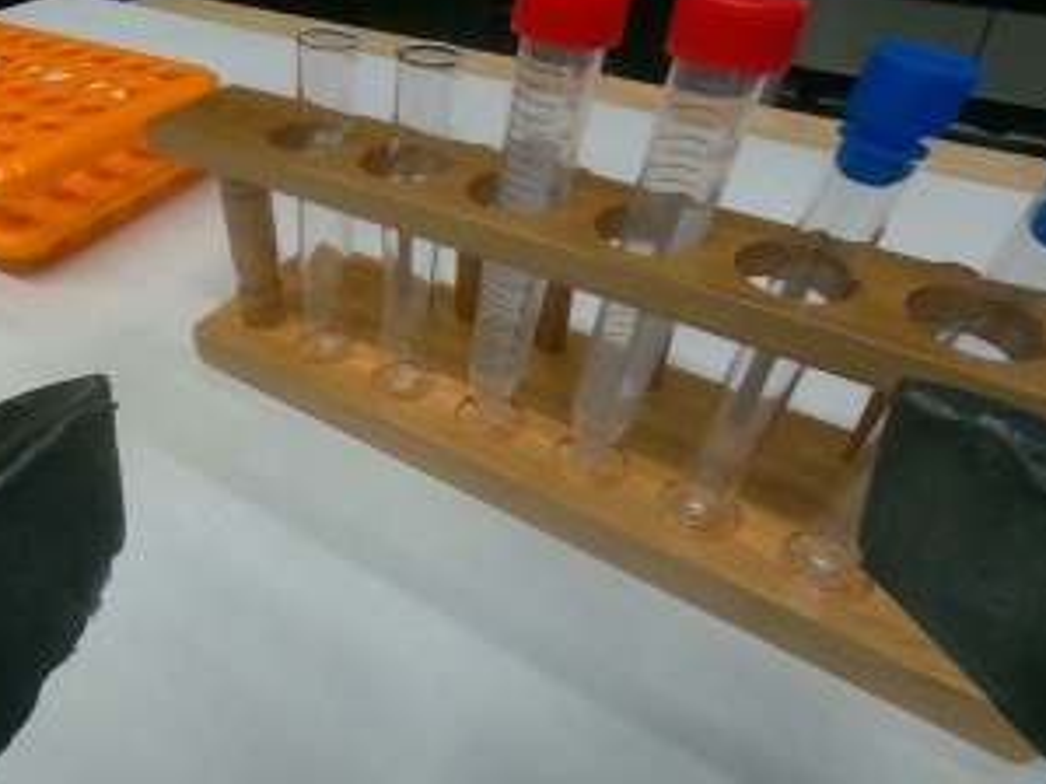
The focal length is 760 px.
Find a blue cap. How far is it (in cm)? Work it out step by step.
Location: (914, 85)
Endpoints: (856, 91), (937, 132)
Apparent size = sqrt((937 - 856)^2 + (132 - 91)^2) = 91 px
True size ≈ 1.4 cm
Depth = focal length * true size / apparent size = 760 * 1.4 / 91 = 11.7 cm
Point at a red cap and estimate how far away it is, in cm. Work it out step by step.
Location: (739, 19)
Endpoints: (676, 13), (799, 38)
Apparent size = sqrt((799 - 676)^2 + (38 - 13)^2) = 126 px
True size ≈ 2.0 cm
Depth = focal length * true size / apparent size = 760 * 2.0 / 126 = 12.1 cm
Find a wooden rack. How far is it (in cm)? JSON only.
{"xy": [858, 337], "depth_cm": 12.8}
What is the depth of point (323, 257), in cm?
21.4
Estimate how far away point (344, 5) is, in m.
1.614
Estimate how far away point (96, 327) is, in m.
0.277
